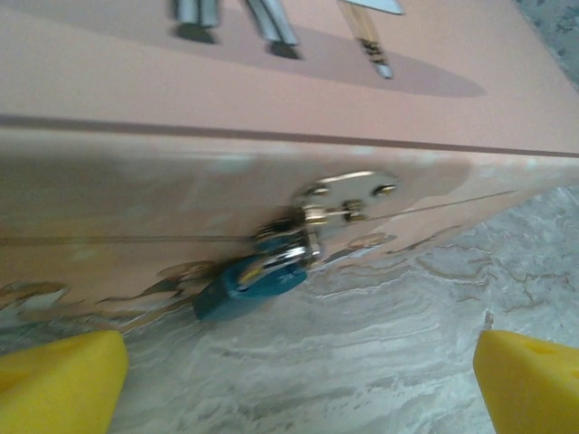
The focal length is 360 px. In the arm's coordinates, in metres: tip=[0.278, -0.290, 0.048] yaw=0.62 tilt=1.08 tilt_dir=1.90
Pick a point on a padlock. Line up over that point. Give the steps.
Padlock: at (246, 282)
Going straight down, the gripper lands at: (253, 368)
Error right in the picture ≈ -0.020 m
Error up in the picture ≈ 0.012 m
Picture right, in the arm's axes = (cos(yaw), sin(yaw)) = (cos(0.62), sin(0.62)) = (0.814, 0.581)
Picture up, in the arm's axes = (-sin(yaw), cos(yaw)) = (-0.581, 0.814)
Move = error right × picture right + error up × picture up = -0.020 × (0.814, 0.581) + 0.012 × (-0.581, 0.814) = (-0.023, -0.002) m
Target = tip + move = (0.278, -0.290) + (-0.023, -0.002) = (0.255, -0.292) m
Length of the move = √((-0.023)² + (-0.002)²) = 0.023 m
Already lined up (within 0.02 m)? 0.023 ≥ 0.02, so no
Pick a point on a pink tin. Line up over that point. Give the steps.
Pink tin: at (271, 90)
Going straight down, the gripper lands at: (253, 368)
Error right in the picture ≈ -0.033 m (as if seen from straight overhead; perspective puts the point's pixel right of the landing spot)
Error up in the picture ≈ 0.025 m
Picture right, in the arm's axes = (cos(yaw), sin(yaw)) = (cos(0.62), sin(0.62)) = (0.814, 0.581)
Picture up, in the arm's axes = (-sin(yaw), cos(yaw)) = (-0.581, 0.814)
Move = error right × picture right + error up × picture up = -0.033 × (0.814, 0.581) + 0.025 × (-0.581, 0.814) = (-0.041, 0.001) m
Target = tip + move = (0.278, -0.290) + (-0.041, 0.001) = (0.237, -0.289) m
Length of the move = √((-0.041)² + 0.001²) = 0.041 m
Already lined up (within 0.02 m)? 0.041 ≥ 0.02, so no
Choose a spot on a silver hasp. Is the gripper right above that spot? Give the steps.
Silver hasp: at (348, 193)
Going straight down, the gripper lands at: (253, 368)
Error right in the picture ≈ -0.011 m (as if seen from straight overhead; perspective puts the point's pixel right of the landing spot)
Error up in the picture ≈ 0.021 m
Picture right, in the arm's axes = (cos(yaw), sin(yaw)) = (cos(0.62), sin(0.62)) = (0.814, 0.581)
Picture up, in the arm's axes = (-sin(yaw), cos(yaw)) = (-0.581, 0.814)
Move = error right × picture right + error up × picture up = -0.011 × (0.814, 0.581) + 0.021 × (-0.581, 0.814) = (-0.021, 0.011) m
Target = tip + move = (0.278, -0.290) + (-0.021, 0.011) = (0.257, -0.279) m
Length of the move = √((-0.021)² + 0.011²) = 0.024 m
Lined up (within 0.02 m)? 0.024 ≥ 0.02, so no
